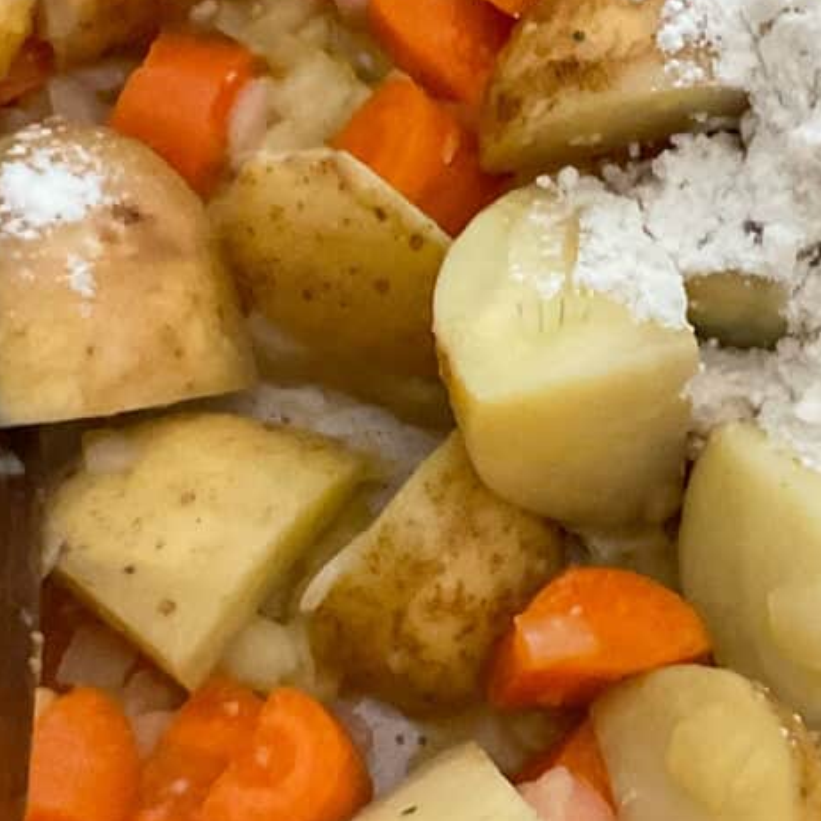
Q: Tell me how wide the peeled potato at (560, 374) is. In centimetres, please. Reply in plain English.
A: Edge to edge, the peeled potato at (560, 374) spans 2.7 cm.
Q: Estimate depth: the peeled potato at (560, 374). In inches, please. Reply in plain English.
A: In this image, the depth of the peeled potato at (560, 374) is roughly 12.3 in.
